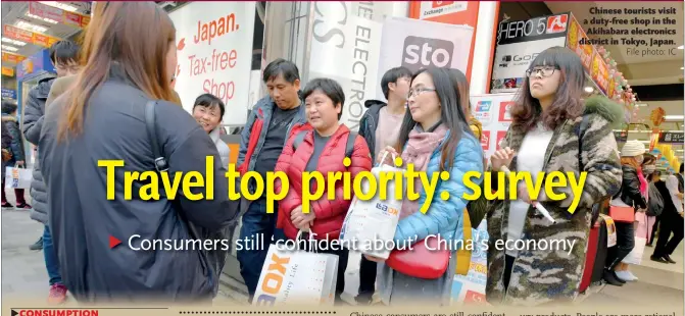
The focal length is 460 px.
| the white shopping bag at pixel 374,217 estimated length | 0.40m. |
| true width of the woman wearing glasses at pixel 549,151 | 0.52m. |
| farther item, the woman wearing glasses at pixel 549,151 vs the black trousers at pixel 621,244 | The black trousers. |
